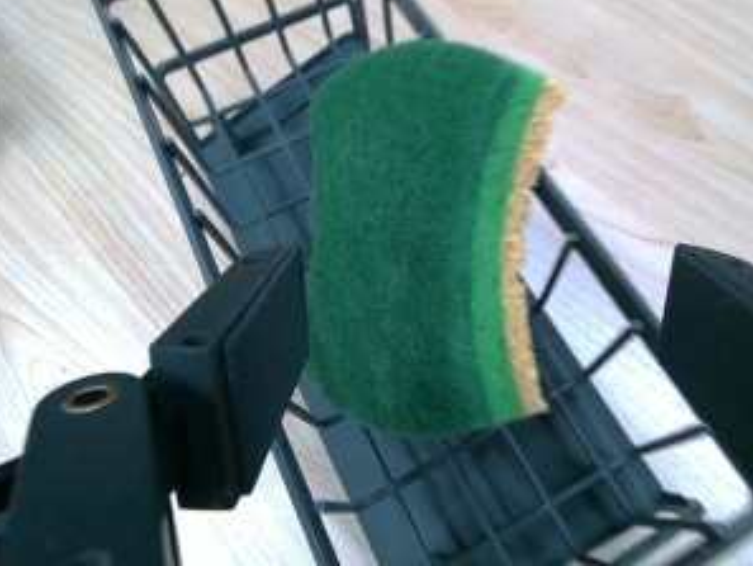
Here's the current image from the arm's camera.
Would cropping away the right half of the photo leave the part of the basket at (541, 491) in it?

no

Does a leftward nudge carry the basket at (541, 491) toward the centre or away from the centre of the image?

toward the centre

